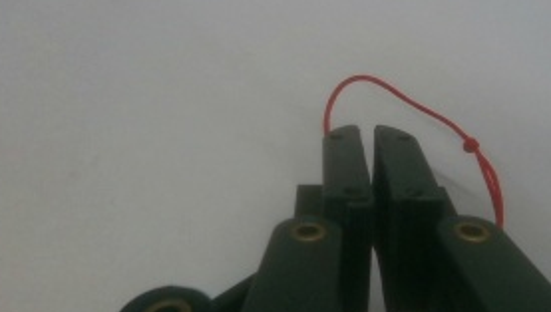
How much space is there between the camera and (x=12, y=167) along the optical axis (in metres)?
0.169

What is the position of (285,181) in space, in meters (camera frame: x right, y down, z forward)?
(0.004, 0.009, 0.149)

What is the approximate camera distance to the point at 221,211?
14.7 centimetres

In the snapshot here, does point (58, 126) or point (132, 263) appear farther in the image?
point (58, 126)

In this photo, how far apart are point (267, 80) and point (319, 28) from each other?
0.116 ft

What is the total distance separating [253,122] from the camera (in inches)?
6.45

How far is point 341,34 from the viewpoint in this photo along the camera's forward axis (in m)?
0.182

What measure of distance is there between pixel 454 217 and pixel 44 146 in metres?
0.155

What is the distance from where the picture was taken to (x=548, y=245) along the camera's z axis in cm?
12.3

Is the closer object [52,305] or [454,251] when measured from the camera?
[454,251]

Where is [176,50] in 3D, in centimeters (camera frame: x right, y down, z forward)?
(-4.2, -4.6, 19.1)

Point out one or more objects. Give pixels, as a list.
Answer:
- thin red string (404, 98)

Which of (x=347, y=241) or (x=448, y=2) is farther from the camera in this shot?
(x=448, y=2)

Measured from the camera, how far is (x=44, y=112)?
0.181 m

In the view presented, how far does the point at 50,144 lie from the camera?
172 millimetres

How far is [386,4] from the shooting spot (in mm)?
187

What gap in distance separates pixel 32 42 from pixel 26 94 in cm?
3.2

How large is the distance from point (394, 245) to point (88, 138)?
0.134 meters
